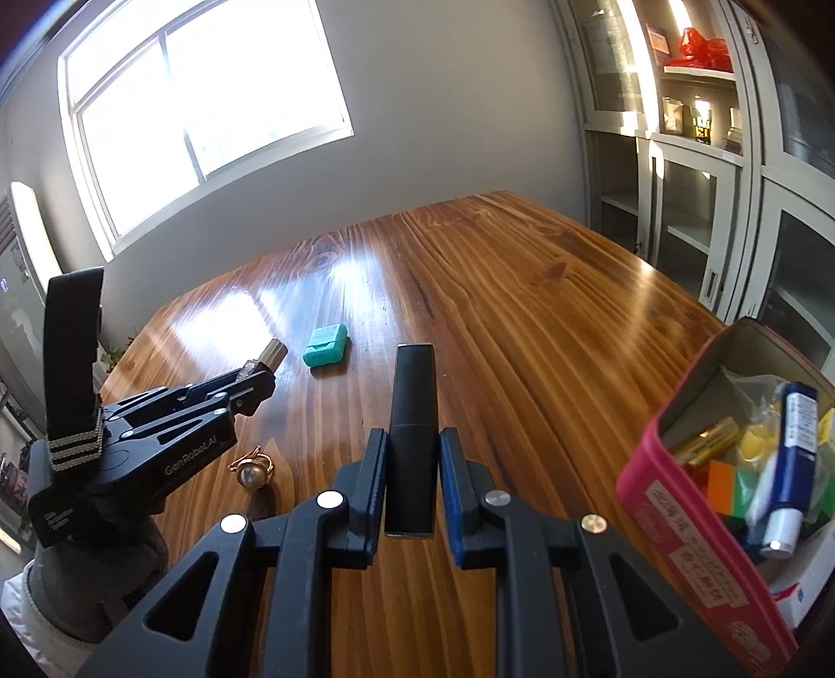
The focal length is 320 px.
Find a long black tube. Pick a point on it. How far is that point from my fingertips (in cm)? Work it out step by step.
Where the fingertips would meet: pixel (413, 443), depth ≈ 12.9 cm
Long black tube: pixel (413, 418), depth ≈ 11.7 cm
Forward = object depth - fingertip depth = 11.7 - 12.9 = -1.2 cm
Right of the fingertips ≈ 0.0 cm
Down from the fingertips ≈ -1.3 cm
Total distance = sqrt(forward^2 + right^2 + down^2) = sqrt((-1.2)^2 + 0.0^2 + (-1.3)^2) = 1.8 cm
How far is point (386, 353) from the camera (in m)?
0.30
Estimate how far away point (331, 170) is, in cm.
104.4
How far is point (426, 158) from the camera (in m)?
1.06
